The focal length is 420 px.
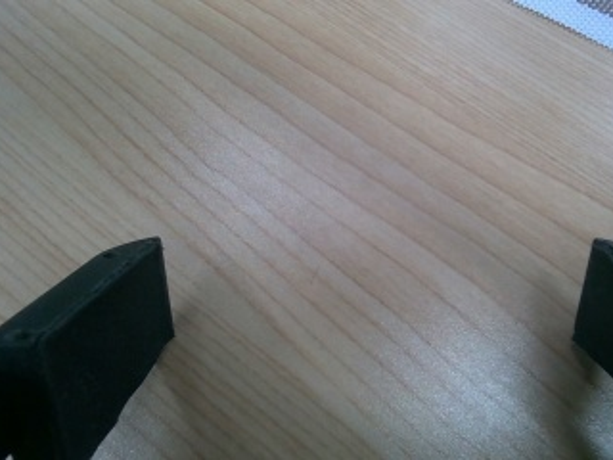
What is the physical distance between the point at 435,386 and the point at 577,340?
35 mm

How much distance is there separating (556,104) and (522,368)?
82 millimetres

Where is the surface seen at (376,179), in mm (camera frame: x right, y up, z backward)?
(20, 14, -115)

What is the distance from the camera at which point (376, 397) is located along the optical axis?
91 millimetres

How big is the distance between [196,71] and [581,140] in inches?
4.73

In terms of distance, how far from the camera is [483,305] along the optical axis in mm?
98

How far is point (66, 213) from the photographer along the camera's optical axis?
0.116 metres

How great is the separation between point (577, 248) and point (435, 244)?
0.037 m

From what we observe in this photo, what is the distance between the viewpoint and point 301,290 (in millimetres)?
102

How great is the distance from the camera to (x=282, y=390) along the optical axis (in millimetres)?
93

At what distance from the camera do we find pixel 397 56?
0.441 feet

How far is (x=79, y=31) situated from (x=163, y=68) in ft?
0.121

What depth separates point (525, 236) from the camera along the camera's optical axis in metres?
0.105

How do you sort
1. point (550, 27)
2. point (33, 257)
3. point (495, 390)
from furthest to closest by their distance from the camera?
point (550, 27), point (33, 257), point (495, 390)

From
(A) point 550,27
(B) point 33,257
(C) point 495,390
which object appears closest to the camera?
(C) point 495,390

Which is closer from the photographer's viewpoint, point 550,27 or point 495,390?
point 495,390

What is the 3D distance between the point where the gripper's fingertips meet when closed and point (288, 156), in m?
0.036

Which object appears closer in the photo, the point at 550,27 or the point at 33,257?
the point at 33,257

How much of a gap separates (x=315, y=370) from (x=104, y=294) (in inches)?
1.90

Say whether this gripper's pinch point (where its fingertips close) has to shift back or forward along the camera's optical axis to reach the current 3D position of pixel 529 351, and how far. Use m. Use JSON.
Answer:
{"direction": "back", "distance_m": 0.019}

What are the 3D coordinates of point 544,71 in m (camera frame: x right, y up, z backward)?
(0.077, 0.051, -0.128)

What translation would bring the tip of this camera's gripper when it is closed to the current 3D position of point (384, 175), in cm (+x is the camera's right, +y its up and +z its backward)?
(0.5, 2.2, -0.4)

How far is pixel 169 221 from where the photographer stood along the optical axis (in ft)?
0.371

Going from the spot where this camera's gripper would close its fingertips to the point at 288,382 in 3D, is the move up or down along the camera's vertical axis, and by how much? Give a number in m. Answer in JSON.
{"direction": "down", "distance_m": 0.028}

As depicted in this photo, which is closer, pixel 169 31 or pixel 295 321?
pixel 295 321

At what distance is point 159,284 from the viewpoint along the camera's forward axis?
8.3cm

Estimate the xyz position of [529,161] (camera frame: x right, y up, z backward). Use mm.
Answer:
(64, 19, -114)
